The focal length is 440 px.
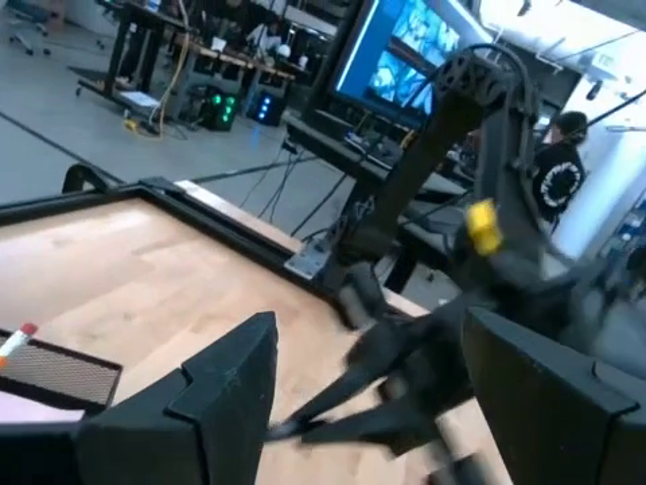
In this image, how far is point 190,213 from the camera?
2.442ft

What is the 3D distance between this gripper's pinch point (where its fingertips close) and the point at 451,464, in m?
0.205

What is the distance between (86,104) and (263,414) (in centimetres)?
457.4

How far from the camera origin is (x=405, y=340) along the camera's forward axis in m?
0.302

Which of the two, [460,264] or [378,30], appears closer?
[460,264]

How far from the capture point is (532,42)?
4.530m

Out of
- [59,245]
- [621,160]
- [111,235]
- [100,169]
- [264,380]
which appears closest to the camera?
[264,380]

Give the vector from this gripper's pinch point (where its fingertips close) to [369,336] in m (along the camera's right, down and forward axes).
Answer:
(0.021, 0.045, 0.192)

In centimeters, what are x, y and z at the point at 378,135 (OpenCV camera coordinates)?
(17.8, -34.0, 138.7)

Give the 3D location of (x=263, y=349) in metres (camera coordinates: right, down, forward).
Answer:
(-0.012, 0.022, 0.088)

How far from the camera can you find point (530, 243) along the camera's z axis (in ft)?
1.215

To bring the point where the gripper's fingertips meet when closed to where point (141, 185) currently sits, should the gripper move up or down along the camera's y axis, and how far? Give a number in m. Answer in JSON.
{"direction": "up", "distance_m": 0.119}

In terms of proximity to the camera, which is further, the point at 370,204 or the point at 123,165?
the point at 123,165

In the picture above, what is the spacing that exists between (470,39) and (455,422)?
1357mm

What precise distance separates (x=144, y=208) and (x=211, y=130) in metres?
4.482

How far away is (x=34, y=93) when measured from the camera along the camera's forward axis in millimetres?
3655

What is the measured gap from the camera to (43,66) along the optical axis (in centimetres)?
445.4

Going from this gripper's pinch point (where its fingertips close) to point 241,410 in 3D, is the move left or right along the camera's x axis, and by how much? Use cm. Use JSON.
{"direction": "left", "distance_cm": 2.5}

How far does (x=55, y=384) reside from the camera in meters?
0.344

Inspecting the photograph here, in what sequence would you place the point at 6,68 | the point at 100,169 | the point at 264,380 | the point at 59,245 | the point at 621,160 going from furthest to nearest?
1. the point at 621,160
2. the point at 6,68
3. the point at 100,169
4. the point at 59,245
5. the point at 264,380

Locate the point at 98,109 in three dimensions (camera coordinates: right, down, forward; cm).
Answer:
(-203.7, -120.5, 396.5)

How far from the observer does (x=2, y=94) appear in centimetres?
332.9

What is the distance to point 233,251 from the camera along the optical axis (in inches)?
28.44

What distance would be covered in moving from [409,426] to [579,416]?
0.735ft

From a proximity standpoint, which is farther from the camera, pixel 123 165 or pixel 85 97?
pixel 85 97

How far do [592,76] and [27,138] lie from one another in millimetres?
5099

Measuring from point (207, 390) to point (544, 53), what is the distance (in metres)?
5.420
